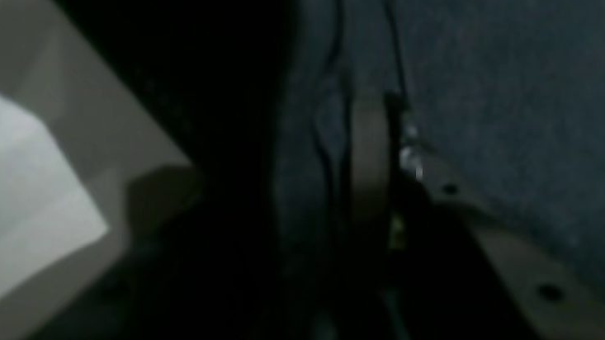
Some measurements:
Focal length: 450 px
Q: what is distance between the surface at (35, 290) and the surface at (39, 39)
Use inches.
A: Estimated: 1.9 inches.
Q: what is distance between the surface at (3, 92) and the surface at (568, 295)
Use inches.
A: Estimated: 4.0 inches.
Q: what is distance between the surface at (98, 214) and the surface at (3, 197)
Use inches.
A: Estimated: 0.7 inches.
Q: If I'm looking through this camera, how far away is the surface at (98, 214) (inches)?
A: About 3.9 inches from the camera.
Q: Under 7 inches from the camera, the surface at (39, 39)?
A: yes
Q: The surface at (3, 92) closer than 2 inches to the lens?
A: no
Q: Depth estimate for the surface at (3, 197), please. Use inches.
A: It's 3.5 inches away.
Q: Estimate the camera's range to the surface at (568, 295). Use inches.
A: About 2.3 inches from the camera.
